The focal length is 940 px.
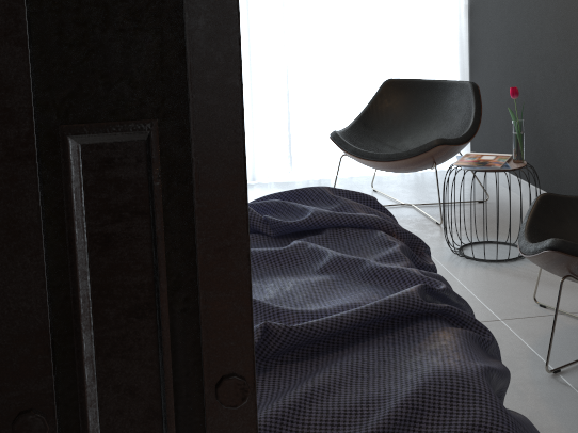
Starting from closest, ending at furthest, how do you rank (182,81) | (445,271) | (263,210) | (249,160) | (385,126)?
(182,81)
(263,210)
(445,271)
(385,126)
(249,160)

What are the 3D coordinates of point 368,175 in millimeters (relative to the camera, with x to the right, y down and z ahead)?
(524, -274, 6245)

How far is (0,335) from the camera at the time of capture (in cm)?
58

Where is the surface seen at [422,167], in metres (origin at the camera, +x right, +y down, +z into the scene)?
(0.72, -0.26, 5.09)

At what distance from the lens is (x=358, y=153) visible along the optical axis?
201 inches

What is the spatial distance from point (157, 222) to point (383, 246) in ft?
7.16

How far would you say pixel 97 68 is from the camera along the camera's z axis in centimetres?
57

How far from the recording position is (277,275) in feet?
8.76

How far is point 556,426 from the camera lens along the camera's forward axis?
2902mm

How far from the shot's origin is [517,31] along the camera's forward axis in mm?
5371

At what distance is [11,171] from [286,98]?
555 centimetres

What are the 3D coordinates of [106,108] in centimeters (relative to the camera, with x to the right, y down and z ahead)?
(-11, -7, 58)

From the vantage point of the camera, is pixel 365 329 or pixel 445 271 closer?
pixel 365 329

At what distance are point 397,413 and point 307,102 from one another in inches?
168

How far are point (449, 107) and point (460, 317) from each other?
3309 millimetres

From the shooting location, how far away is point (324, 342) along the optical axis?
2236 millimetres

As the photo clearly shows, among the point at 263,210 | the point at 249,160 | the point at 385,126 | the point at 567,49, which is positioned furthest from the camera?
the point at 249,160

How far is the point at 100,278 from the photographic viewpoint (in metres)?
0.62

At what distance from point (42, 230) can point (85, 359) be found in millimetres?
98

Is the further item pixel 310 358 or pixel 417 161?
pixel 417 161

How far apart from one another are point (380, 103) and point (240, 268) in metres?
5.09

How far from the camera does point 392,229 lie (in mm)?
2856

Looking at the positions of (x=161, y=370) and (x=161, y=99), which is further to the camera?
(x=161, y=370)
